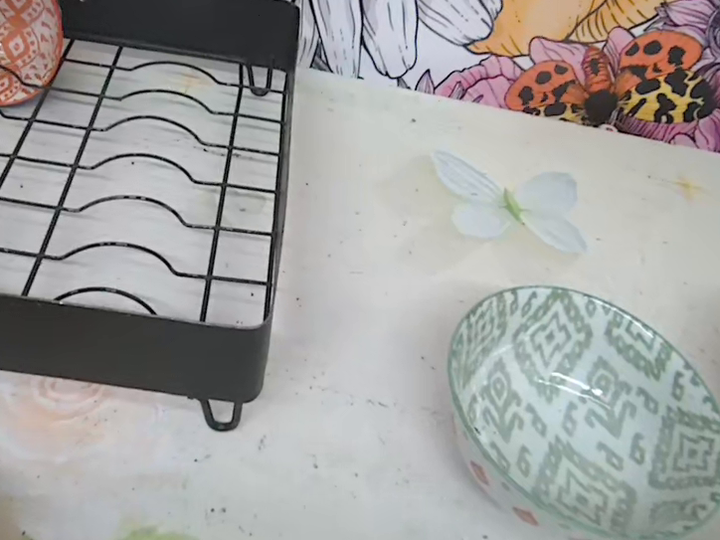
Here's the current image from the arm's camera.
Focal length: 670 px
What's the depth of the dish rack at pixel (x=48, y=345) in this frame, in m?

The dish rack at pixel (x=48, y=345) sits about 0.269 metres away.

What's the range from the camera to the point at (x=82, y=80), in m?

0.435 metres.

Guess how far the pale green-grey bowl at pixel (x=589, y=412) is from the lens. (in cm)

I'd estimate 35.8 centimetres.

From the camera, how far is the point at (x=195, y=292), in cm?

Close to 34.3 centimetres.

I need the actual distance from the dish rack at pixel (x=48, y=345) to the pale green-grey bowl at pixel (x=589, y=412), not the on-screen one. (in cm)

About 26.3 centimetres apart.

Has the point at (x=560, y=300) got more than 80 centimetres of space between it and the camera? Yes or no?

no

